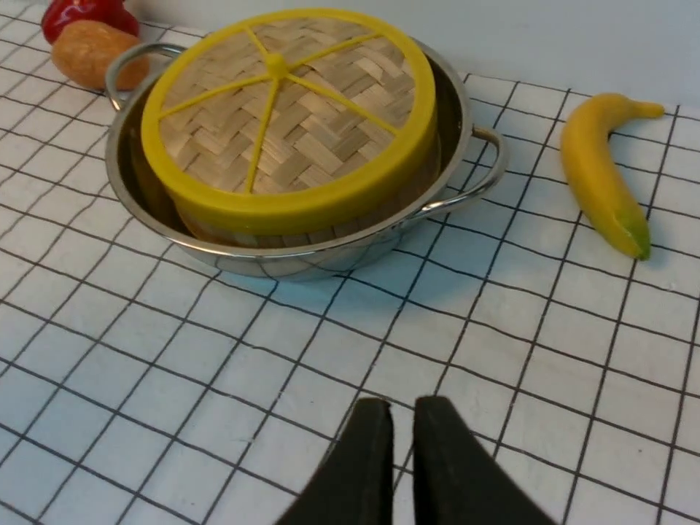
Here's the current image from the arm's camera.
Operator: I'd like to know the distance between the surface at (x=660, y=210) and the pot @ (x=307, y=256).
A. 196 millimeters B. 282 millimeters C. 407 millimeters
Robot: B
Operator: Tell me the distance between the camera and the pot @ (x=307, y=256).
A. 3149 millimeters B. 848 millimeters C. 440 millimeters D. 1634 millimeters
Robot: C
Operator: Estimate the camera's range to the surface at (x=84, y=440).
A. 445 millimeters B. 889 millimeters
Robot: A
